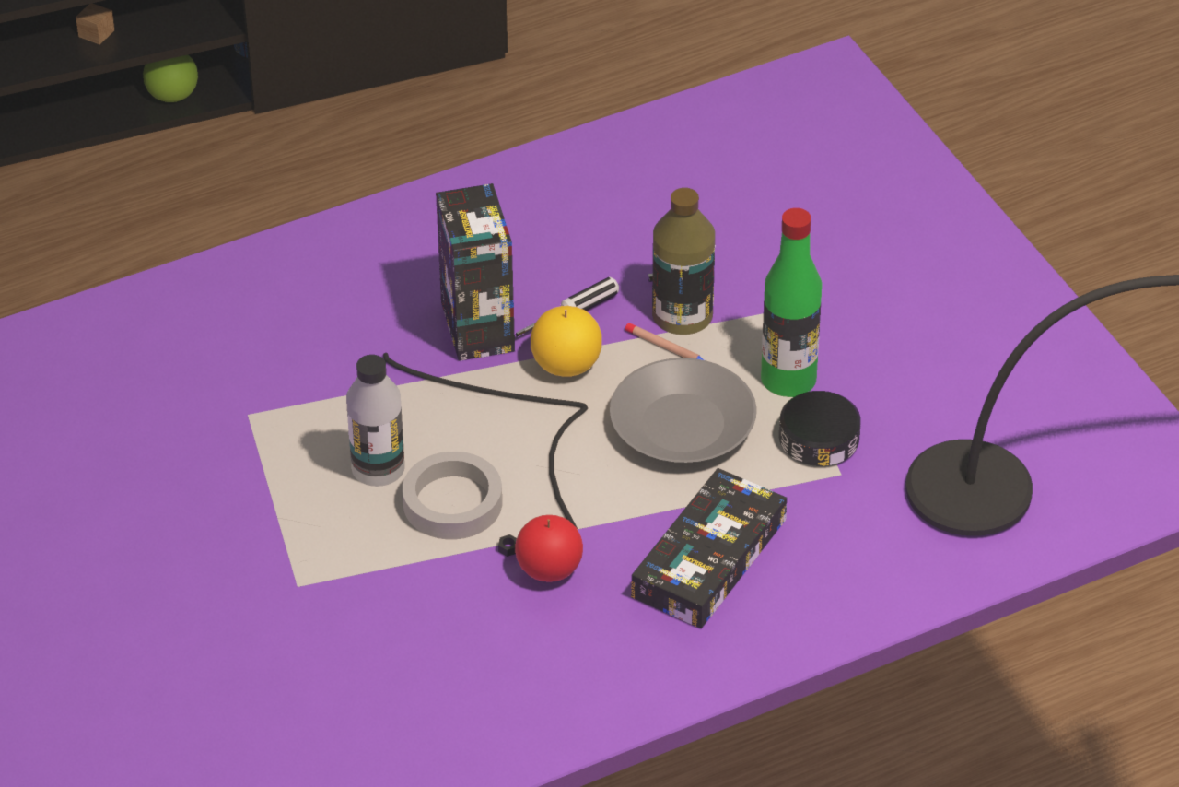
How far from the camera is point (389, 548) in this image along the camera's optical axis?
3.600 metres

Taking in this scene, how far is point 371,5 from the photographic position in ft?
17.636

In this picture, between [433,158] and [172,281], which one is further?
[433,158]

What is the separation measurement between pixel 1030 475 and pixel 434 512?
2.031 feet

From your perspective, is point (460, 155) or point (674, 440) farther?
point (460, 155)

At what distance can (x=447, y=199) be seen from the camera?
3733 millimetres

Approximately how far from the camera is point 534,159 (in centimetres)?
402.4

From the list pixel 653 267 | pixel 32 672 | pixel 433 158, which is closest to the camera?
pixel 32 672

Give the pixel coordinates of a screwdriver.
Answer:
(587,298)

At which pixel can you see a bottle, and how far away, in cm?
(375, 424), 359.7 cm

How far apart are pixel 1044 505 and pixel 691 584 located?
396 millimetres

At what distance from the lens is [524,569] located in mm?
3547

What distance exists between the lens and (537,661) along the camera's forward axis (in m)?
3.492

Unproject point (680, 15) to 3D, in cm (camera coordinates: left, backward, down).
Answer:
(-14.5, -561.6, -60.4)

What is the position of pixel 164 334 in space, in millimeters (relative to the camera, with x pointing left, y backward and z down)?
(462, -3824, -64)

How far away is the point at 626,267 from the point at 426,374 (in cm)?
27.7

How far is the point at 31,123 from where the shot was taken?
541.4cm

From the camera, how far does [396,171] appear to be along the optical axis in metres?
5.353

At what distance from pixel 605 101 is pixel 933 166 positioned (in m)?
1.513
